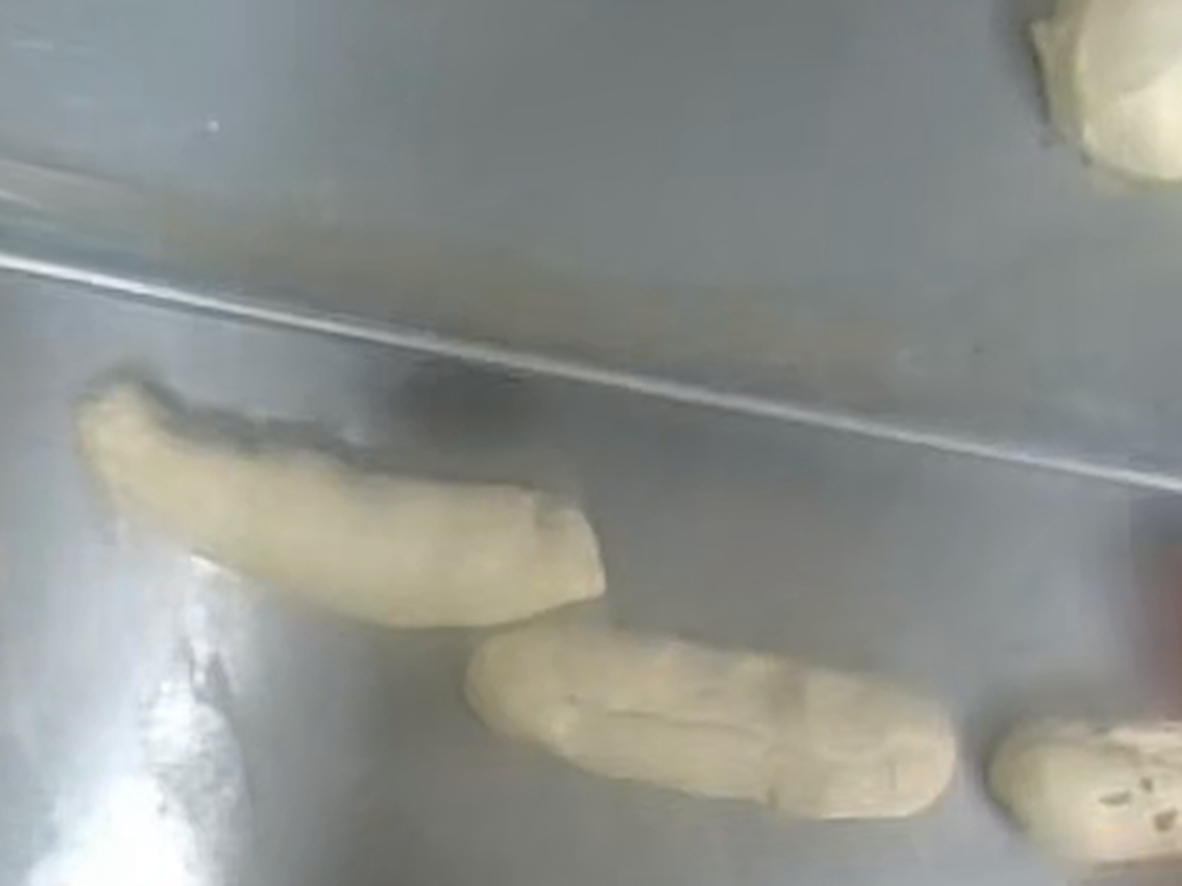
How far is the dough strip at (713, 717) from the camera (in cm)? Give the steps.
Opposite edges: (466, 670), (957, 774)
Actual size ≈ 13.3 cm
Size in pixels = √((957 − 466)² + (774 − 670)²) = 502 px
Focal length ≈ 1890 px
Depth = focal length × actual size / size in pixels = 1890 × 13.3 / 502 = 50.1 cm
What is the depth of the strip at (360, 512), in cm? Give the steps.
Opposite edges: (77, 449), (604, 591)
Actual size ≈ 14.3 cm
Size in pixels = √((604 − 77)² + (591 − 449)²) = 546 px
Depth = focal length × actual size / size in pixels = 1890 × 14.3 / 546 = 49.5 cm
